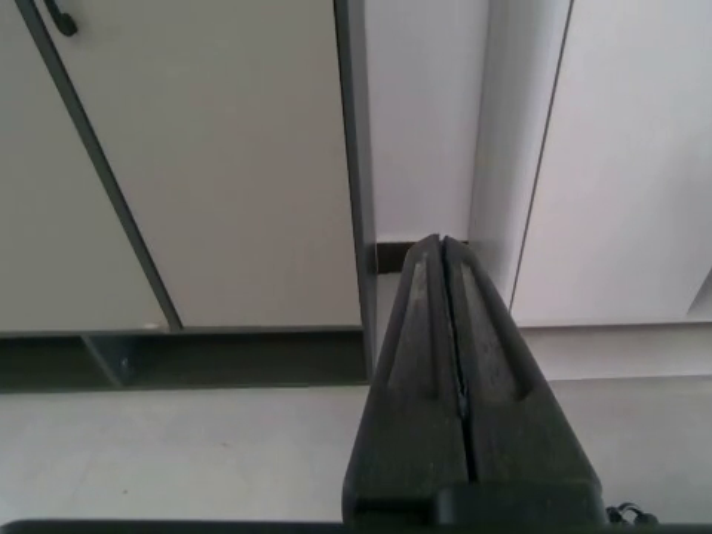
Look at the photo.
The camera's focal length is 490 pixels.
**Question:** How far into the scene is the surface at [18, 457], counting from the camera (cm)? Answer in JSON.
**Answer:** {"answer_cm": 52.1}

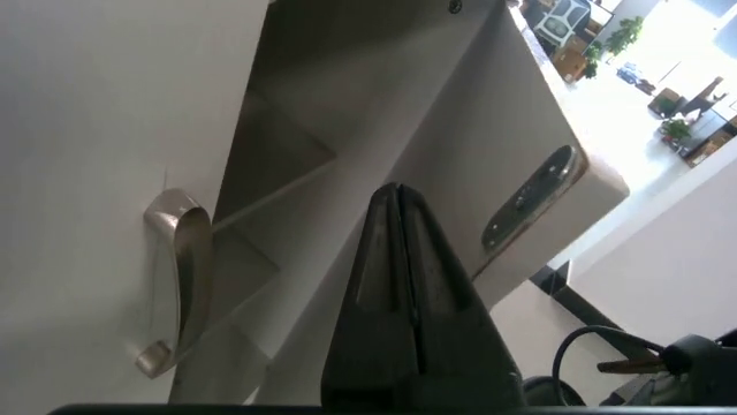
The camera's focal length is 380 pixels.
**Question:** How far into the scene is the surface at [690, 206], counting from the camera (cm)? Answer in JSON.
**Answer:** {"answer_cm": 105.7}

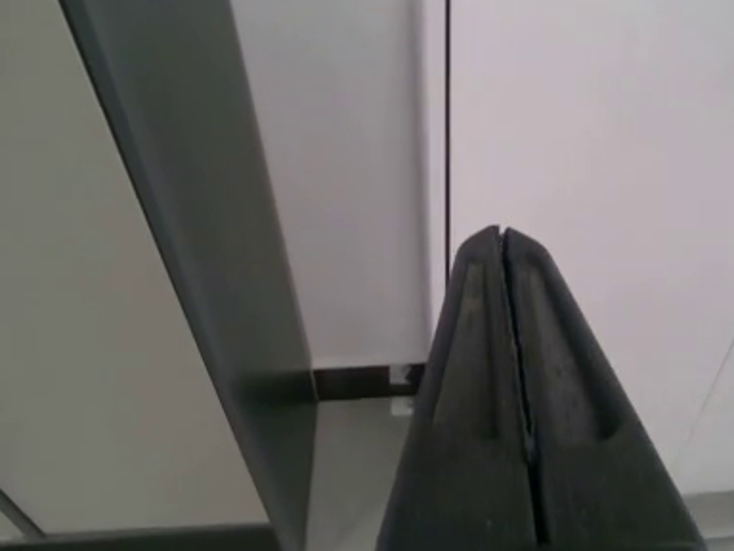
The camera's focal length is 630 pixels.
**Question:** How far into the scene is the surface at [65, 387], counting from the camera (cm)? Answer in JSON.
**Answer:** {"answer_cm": 37.5}

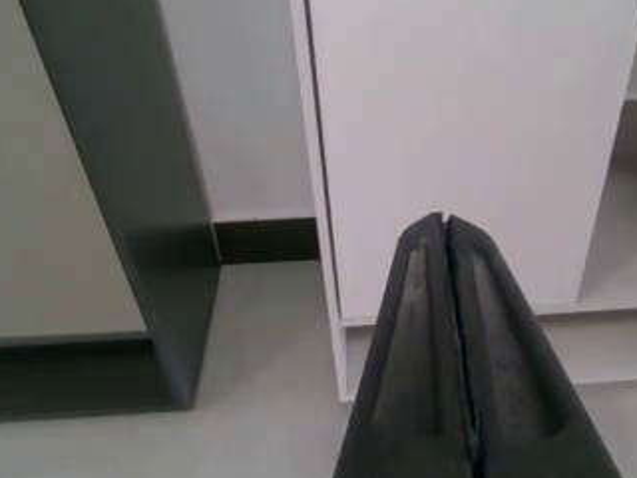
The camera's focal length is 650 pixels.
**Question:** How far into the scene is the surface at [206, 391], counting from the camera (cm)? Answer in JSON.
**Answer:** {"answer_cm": 57.0}

